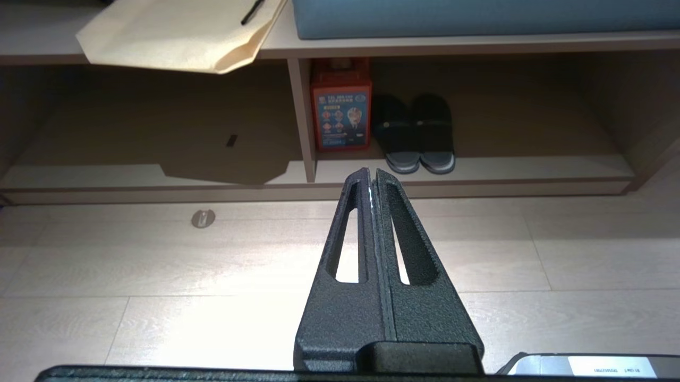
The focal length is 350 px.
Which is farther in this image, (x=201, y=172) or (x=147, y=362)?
(x=201, y=172)

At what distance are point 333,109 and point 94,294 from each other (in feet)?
2.228

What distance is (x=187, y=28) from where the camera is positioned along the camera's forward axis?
0.576m

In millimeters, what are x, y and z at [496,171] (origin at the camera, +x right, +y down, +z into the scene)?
(383, -55, 845)

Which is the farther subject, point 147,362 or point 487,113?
point 487,113

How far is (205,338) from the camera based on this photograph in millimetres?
699

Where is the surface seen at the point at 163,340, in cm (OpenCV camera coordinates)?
(-36.1, 30.0, 69.7)

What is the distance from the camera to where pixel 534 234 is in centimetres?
82.1

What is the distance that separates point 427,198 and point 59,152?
3.240 ft

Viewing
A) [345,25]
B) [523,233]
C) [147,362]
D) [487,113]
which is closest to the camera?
[345,25]

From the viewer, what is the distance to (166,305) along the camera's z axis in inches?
29.11

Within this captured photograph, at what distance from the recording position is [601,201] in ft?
2.852

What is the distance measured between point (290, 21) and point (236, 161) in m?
0.400

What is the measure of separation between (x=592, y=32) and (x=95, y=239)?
1.120 m

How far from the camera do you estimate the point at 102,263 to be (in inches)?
31.59

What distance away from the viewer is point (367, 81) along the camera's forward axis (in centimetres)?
76.4

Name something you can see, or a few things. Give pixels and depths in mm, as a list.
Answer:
- floor [159,265]: 797 mm

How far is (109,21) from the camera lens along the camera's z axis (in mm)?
584
